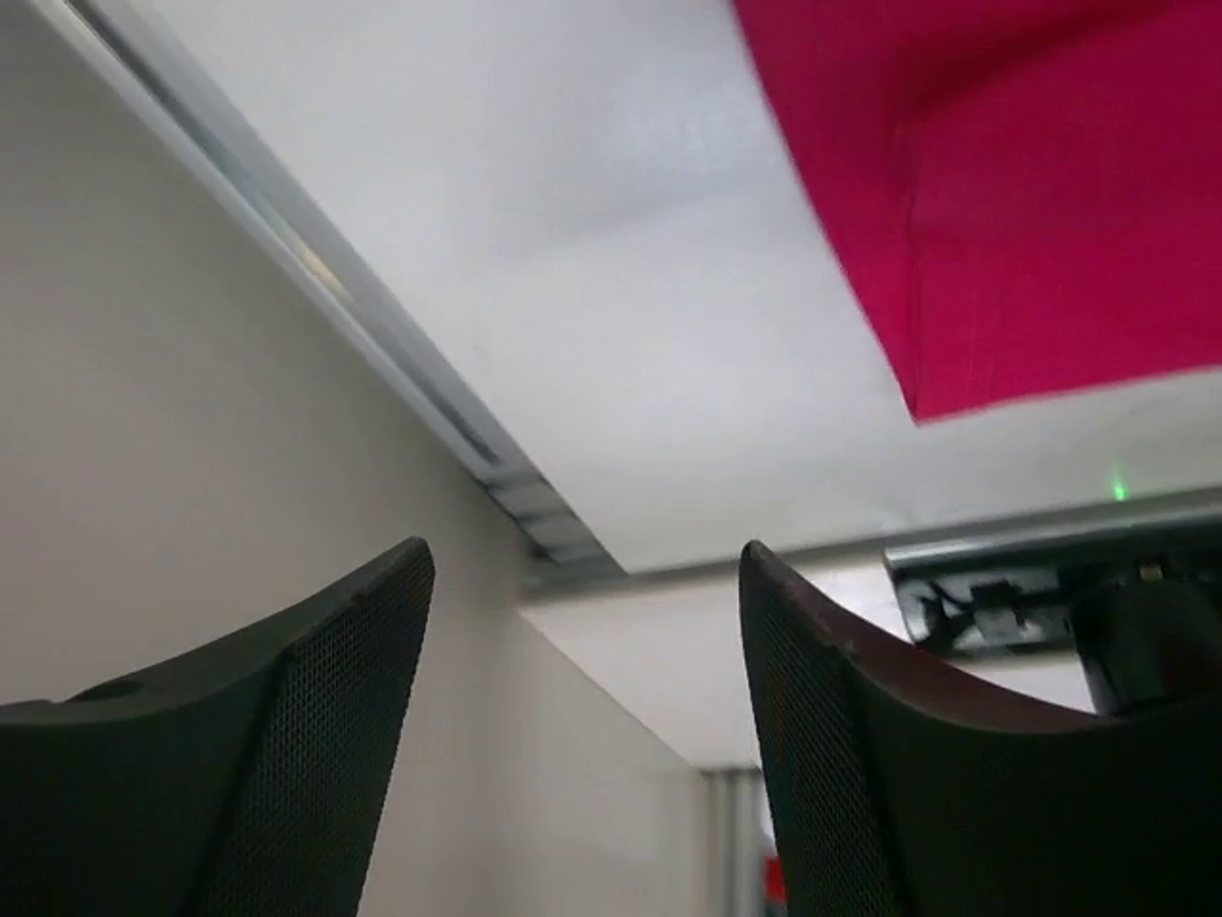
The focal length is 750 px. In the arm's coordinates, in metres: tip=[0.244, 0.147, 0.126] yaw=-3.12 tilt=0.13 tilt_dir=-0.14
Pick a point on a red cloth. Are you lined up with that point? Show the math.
Red cloth: at (1012, 193)
Going straight down, the gripper lands at: (646, 221)
Gap right in the picture ≈ 0.100 m
Gap up in the picture ≈ 0.019 m
Picture right, in the arm's axes = (cos(yaw), sin(yaw)) = (cos(-3.12), sin(-3.12)) = (-1.000, -0.022)
Picture up, in the arm's axes = (-sin(yaw), cos(yaw)) = (0.022, -1.000)
Move = gap right × picture right + gap up × picture up = 0.100 × (-1.000, -0.022) + 0.019 × (0.022, -1.000) = (-0.100, -0.021) m
New position = tip + move = (0.244, 0.147) + (-0.100, -0.021) = (0.144, 0.126) m
Distance to move = √((-0.100)² + (-0.021)²) = 0.102 m
Lined up (within 0.02 m)? 0.102 ≥ 0.02, so no
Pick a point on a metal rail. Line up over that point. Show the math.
Metal rail: at (382, 325)
Going straight down, the gripper lands at: (646, 221)
Gap right in the picture ≈ -0.102 m
Gap up in the picture ≈ -0.061 m
Picture right, in the arm's axes = (cos(yaw), sin(yaw)) = (cos(-3.12), sin(-3.12)) = (-1.000, -0.022)
Picture up, in the arm's axes = (-sin(yaw), cos(yaw)) = (0.022, -1.000)
Move = gap right × picture right + gap up × picture up = -0.102 × (-1.000, -0.022) + (-0.061) × (0.022, -1.000) = (0.101, 0.063) m
New position = tip + move = (0.244, 0.147) + (0.101, 0.063) = (0.345, 0.210) m
Distance to move = √(0.101² + 0.063²) = 0.119 m
Lined up before moving (within 0.02 m)? 0.119 ≥ 0.02, so no
